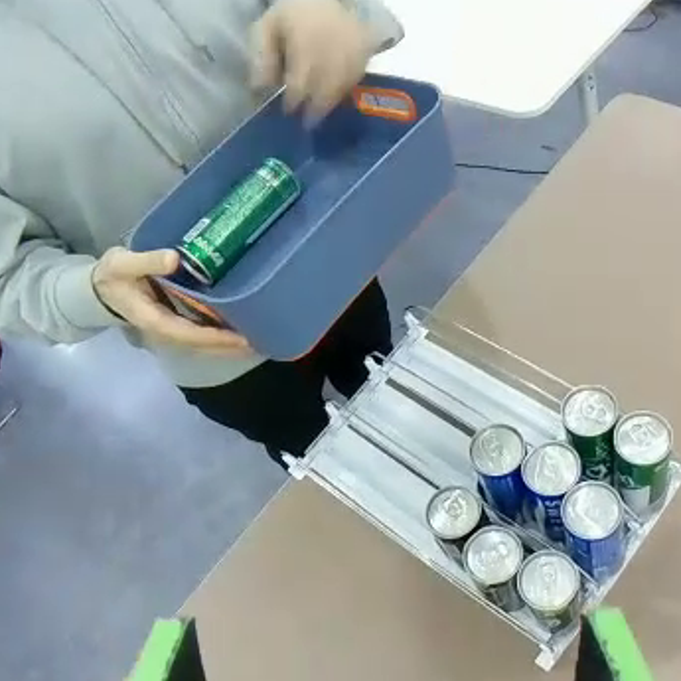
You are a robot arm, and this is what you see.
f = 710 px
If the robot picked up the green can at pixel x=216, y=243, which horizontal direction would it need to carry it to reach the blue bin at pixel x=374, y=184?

right

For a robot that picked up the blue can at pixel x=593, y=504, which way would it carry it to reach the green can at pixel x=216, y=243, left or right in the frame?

left

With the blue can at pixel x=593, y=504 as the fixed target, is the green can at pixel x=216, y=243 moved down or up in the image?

down

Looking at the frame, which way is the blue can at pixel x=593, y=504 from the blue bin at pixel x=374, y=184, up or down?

down

